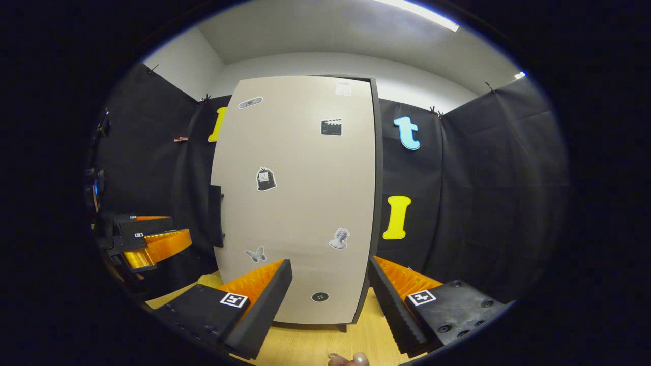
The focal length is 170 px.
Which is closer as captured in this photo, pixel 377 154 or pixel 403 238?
pixel 377 154

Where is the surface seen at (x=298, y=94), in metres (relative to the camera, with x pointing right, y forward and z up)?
(-0.069, 0.332, 0.253)

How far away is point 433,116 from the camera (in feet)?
3.098

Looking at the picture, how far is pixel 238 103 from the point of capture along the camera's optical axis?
324mm

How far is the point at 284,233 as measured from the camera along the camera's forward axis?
313mm

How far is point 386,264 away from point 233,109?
0.466 m

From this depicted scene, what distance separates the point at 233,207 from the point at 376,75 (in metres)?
1.501

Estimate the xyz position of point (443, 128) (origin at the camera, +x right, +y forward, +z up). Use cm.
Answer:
(88.3, 92.4, 50.2)

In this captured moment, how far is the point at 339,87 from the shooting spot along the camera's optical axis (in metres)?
0.339

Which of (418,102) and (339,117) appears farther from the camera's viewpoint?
(418,102)

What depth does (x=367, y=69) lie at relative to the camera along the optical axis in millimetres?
1063

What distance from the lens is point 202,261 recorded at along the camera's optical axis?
2.455 ft

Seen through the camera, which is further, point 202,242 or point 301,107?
point 202,242

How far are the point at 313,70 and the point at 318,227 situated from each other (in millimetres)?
1421

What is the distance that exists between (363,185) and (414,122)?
94.1cm

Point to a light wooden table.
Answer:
(316,345)

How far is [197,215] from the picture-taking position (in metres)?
0.776

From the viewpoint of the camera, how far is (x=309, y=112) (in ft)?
1.084
